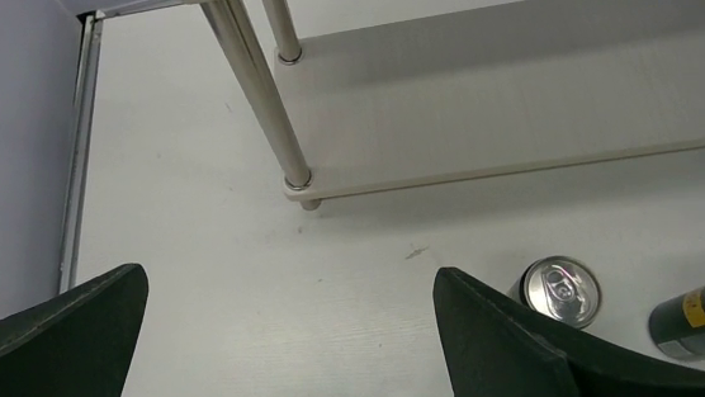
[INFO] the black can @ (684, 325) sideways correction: Right by 316 millimeters.
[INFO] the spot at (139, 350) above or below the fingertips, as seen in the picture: Below.
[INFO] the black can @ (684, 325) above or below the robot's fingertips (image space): Below.
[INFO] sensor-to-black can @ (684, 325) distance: 406 millimeters.
